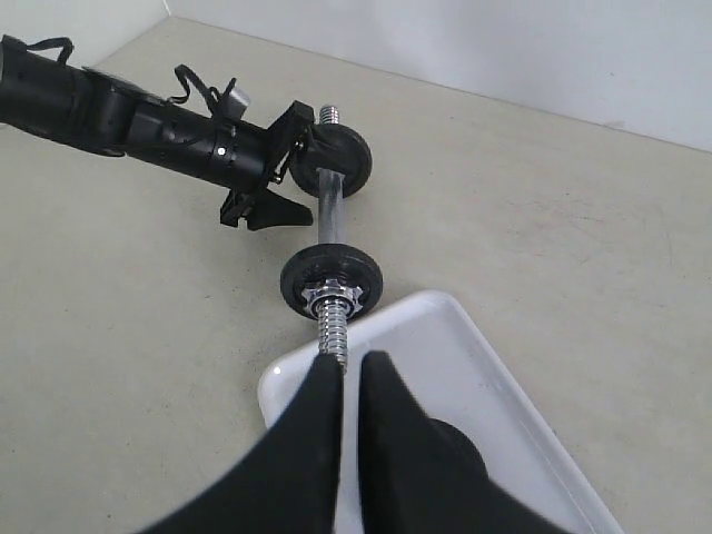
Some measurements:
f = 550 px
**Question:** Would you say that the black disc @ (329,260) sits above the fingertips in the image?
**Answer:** yes

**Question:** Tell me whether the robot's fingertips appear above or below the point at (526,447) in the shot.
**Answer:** above

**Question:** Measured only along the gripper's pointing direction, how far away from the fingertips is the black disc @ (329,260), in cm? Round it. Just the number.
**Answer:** 32

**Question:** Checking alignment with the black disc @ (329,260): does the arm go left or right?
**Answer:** left

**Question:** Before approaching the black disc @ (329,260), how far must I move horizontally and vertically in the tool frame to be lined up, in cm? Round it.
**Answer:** 2 left / 10 down

